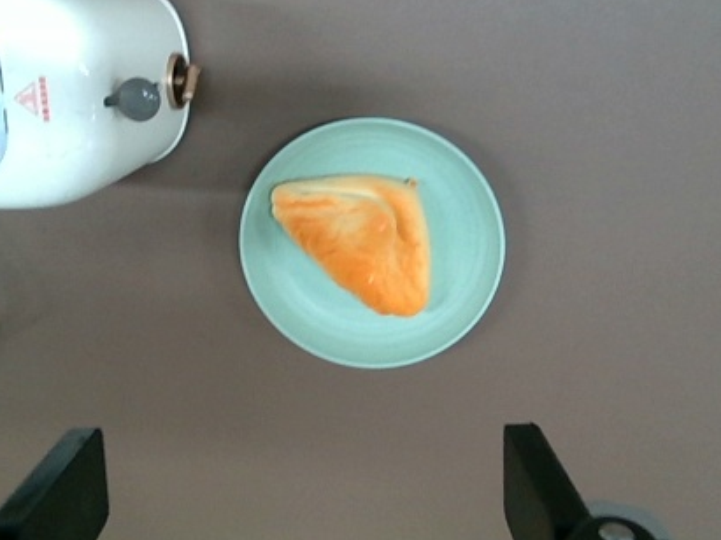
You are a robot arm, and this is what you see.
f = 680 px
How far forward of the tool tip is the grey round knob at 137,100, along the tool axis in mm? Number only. 224
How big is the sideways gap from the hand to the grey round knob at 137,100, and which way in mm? left 109
